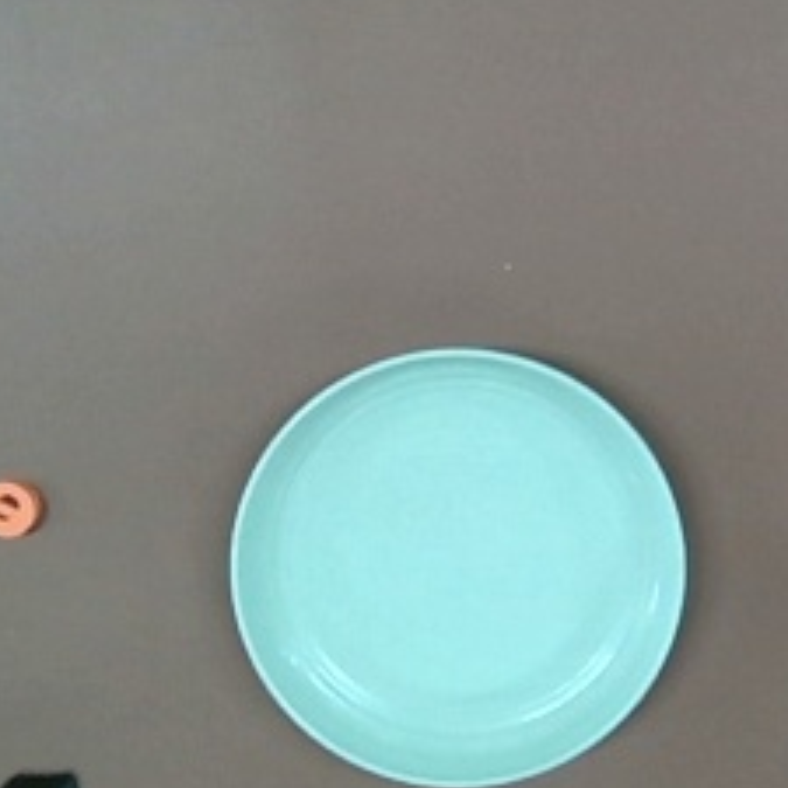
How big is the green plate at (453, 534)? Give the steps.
Real size ≈ 19.8 cm
Edge pixels: (232, 569), (684, 569)
Apparent size = 684 − 232 = 452 px
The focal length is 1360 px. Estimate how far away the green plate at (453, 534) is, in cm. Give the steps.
Distance from the camera = focal length × real size ÷ apparent size = 1360 × 19.8 ÷ 452 = 59.6 cm
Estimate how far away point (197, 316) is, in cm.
60.2
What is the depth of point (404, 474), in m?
0.606
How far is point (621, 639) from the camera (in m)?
0.609
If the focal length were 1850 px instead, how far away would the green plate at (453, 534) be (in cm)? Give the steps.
Distance from the camera = focal length × real size ÷ apparent size = 1850 × 19.8 ÷ 452 = 81.0 cm
